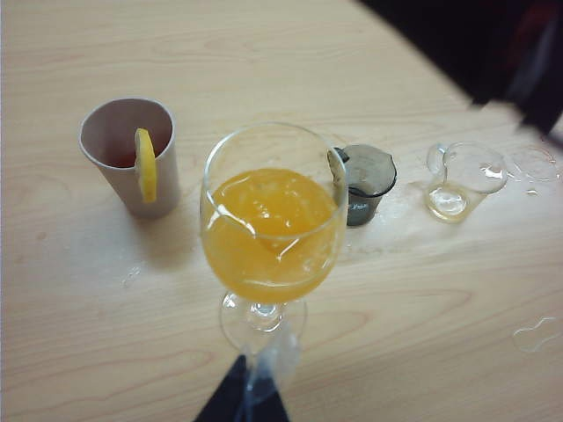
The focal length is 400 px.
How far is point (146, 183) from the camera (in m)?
0.275
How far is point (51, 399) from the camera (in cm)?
29.7
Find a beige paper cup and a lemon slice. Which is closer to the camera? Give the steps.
Beige paper cup: pixel (106, 140), depth ≈ 34.6 cm
Lemon slice: pixel (145, 162), depth ≈ 27.1 cm
Depths: 27.1 < 34.6
Closer: lemon slice
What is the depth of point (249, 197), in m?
0.200
